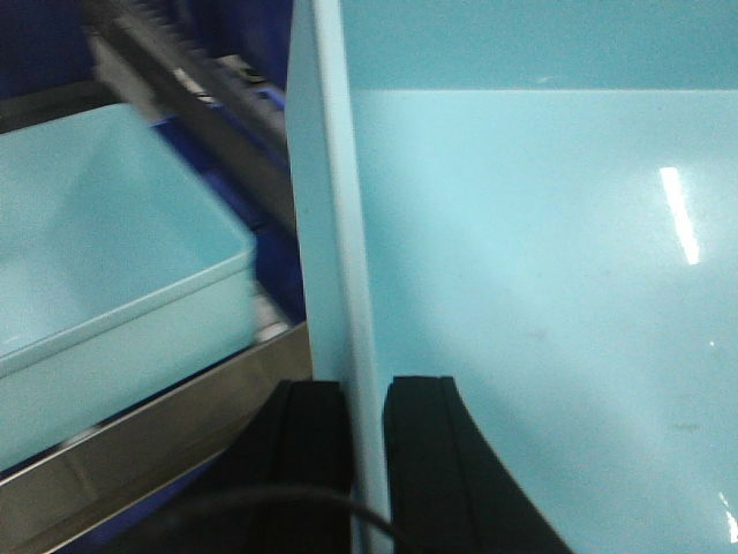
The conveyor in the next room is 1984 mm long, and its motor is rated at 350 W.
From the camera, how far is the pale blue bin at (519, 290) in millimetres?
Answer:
205 mm
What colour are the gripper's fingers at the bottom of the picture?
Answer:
The gripper's fingers are black.
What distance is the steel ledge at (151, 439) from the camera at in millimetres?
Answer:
412 mm
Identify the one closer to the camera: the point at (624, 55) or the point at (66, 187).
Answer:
the point at (624, 55)
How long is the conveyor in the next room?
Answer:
The conveyor in the next room is 1984 mm long.
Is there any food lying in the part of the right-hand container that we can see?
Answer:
No, none is visible.
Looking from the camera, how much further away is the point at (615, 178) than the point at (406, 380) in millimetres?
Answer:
119 mm
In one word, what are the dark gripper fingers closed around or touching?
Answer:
Bin
